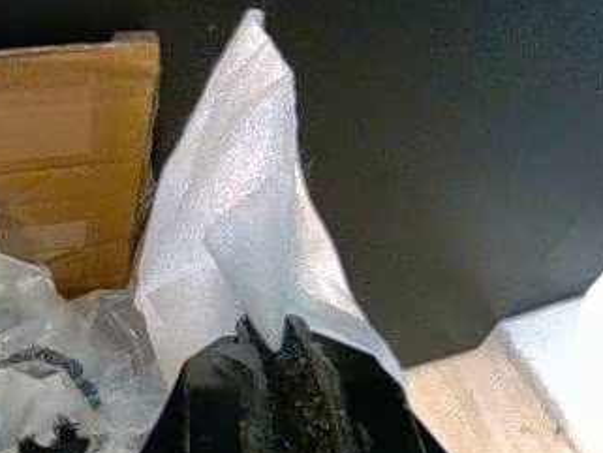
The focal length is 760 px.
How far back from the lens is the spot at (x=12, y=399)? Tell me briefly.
361 millimetres.
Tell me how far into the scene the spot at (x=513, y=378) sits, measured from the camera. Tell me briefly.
It's about 883 millimetres away.
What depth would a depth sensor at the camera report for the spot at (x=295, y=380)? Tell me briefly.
Depth: 83 millimetres.
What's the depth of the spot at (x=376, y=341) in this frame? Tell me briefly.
It's about 105 millimetres away.
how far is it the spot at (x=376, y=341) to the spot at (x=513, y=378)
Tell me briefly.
That's roughly 825 millimetres.
